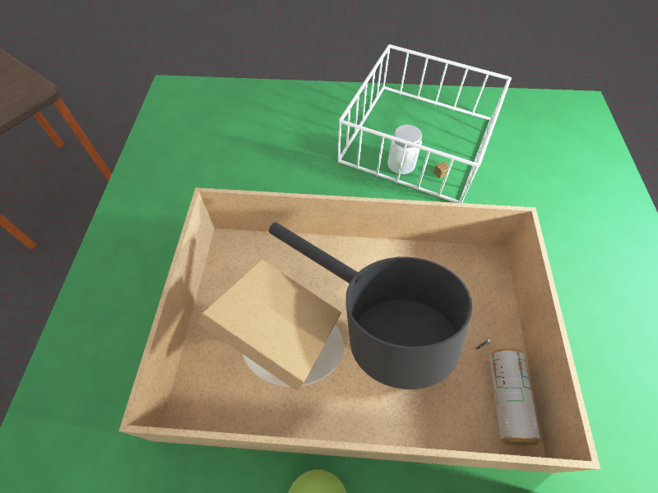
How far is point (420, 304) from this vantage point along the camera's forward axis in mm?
658

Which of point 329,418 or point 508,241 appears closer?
point 329,418

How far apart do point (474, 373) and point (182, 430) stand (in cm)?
45.6

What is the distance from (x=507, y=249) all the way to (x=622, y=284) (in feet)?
0.705

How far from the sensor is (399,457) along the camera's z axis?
0.544 metres

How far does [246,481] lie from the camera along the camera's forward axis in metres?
0.584

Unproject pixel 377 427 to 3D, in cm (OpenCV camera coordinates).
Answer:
(7.4, 28.1, 62.0)

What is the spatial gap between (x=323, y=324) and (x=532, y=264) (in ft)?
1.231

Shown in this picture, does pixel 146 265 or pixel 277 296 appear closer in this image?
pixel 277 296

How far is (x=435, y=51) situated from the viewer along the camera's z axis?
2.179 meters

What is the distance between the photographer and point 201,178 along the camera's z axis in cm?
88.5

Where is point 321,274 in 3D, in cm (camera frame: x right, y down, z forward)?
(-1.5, 5.2, 75.9)

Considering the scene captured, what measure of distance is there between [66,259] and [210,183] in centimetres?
96.4

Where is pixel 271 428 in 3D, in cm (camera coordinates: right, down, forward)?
(-8.8, 28.1, 61.9)

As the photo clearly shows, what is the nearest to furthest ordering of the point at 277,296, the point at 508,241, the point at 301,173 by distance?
the point at 277,296, the point at 508,241, the point at 301,173

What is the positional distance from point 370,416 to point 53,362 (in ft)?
1.755

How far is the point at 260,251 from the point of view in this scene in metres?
0.784

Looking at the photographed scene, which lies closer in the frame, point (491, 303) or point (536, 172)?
point (491, 303)

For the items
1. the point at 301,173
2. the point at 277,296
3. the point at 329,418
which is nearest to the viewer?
the point at 277,296

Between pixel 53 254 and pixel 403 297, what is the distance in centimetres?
142.8

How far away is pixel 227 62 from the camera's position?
212.1 cm

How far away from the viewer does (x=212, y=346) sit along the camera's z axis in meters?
0.685

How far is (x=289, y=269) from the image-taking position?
2.505 feet
